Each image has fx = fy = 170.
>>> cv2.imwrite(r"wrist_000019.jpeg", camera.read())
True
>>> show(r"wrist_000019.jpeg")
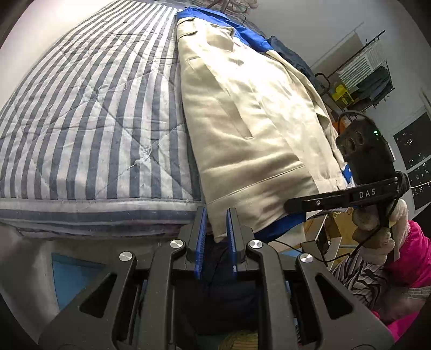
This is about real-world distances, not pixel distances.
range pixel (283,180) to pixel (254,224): 6.4 cm.
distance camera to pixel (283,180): 19.0 cm.
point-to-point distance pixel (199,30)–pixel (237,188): 40.9 cm.
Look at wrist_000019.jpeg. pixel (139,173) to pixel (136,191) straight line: 2.0 cm.
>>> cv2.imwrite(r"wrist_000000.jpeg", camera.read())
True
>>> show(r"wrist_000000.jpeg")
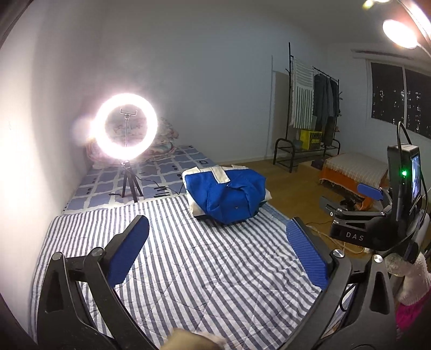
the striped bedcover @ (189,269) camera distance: 41.3 cm.
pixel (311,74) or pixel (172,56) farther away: Pixel (311,74).
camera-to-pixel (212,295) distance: 33.5 cm.
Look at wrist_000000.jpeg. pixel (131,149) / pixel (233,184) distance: 43.9 cm.
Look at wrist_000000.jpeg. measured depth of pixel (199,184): 64.5 cm.
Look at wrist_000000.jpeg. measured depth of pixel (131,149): 61.0 cm.
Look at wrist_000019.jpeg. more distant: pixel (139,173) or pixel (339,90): Pixel (339,90).
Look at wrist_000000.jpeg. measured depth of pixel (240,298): 32.6 cm.
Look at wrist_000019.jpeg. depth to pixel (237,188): 18.1 cm.
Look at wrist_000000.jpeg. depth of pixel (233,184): 66.0 cm.
